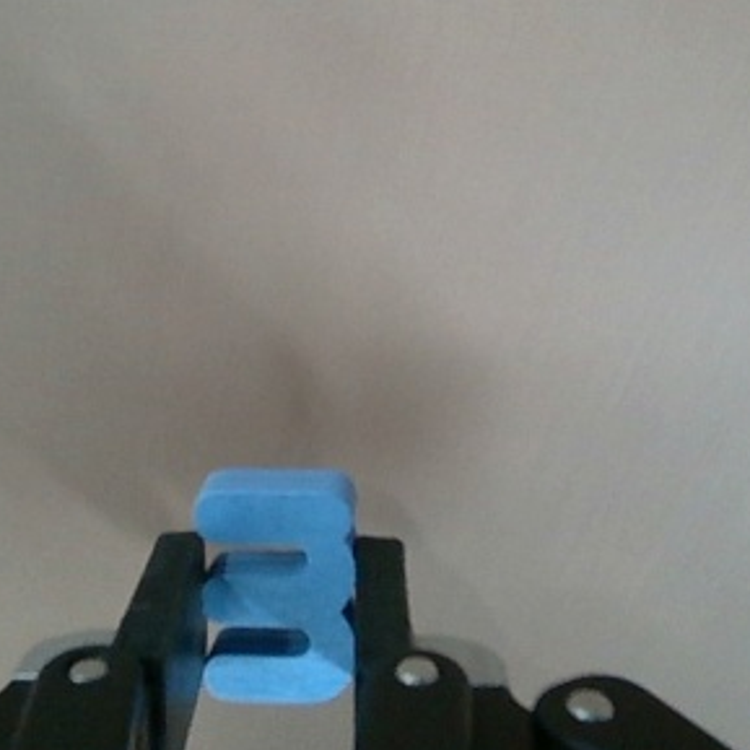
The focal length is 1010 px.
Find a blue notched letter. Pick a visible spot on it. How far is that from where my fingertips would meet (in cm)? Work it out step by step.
Where the fingertips would meet: pixel (277, 632), depth ~ 16.4 cm
Blue notched letter: pixel (276, 585), depth ~ 14.9 cm
Forward = object depth - fingertip depth = 14.9 - 16.4 = -1.5 cm
Right of the fingertips ~ 0.1 cm
Down from the fingertips ~ -1.3 cm
Straight-line distance = sqrt(forward**2 + right**2 + down**2) = sqrt((-1.5)**2 + 0.1**2 + (-1.3)**2) = 2.0 cm
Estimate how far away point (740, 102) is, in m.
0.166
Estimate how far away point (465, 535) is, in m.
0.179
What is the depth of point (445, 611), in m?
0.181
